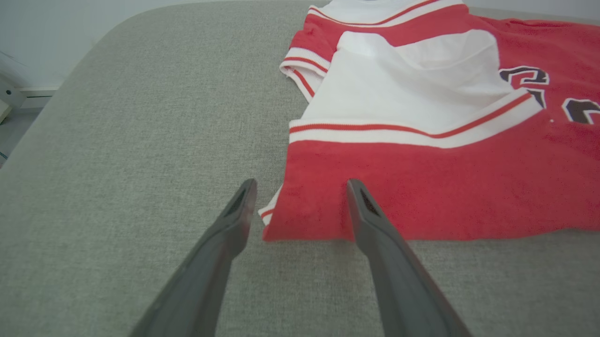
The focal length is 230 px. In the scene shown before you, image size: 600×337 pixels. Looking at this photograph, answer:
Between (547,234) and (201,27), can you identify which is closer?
(547,234)

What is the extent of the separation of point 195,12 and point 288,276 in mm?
307

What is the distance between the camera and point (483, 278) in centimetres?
10.8

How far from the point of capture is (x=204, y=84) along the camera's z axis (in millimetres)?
185

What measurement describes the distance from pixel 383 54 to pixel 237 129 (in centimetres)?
12.2

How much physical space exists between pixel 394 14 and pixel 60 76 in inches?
32.17

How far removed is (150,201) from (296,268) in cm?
9.6

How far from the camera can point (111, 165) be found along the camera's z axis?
15.3 centimetres

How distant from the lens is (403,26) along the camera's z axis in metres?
0.203

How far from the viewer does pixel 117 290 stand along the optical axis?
115mm

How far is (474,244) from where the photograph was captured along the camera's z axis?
11.5 centimetres

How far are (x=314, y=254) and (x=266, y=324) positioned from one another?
3.9 centimetres

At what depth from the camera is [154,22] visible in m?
0.267

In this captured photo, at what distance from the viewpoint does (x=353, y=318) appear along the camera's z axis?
105mm

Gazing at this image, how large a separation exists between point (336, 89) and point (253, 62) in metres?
0.087

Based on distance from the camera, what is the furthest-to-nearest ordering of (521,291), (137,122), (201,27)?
(201,27) > (137,122) > (521,291)

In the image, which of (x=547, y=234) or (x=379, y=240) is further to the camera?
(x=547, y=234)

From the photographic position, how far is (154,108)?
0.177m

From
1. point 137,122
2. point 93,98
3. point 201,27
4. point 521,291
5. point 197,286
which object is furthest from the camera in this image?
point 201,27

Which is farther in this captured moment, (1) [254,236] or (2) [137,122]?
(2) [137,122]

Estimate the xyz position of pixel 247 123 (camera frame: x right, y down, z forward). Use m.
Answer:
(-0.036, -0.026, 0.159)

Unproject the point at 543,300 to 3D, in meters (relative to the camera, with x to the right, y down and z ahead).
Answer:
(0.120, 0.068, 0.102)

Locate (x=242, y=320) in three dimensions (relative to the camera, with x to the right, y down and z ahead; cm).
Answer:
(-2.7, 7.6, 10.7)
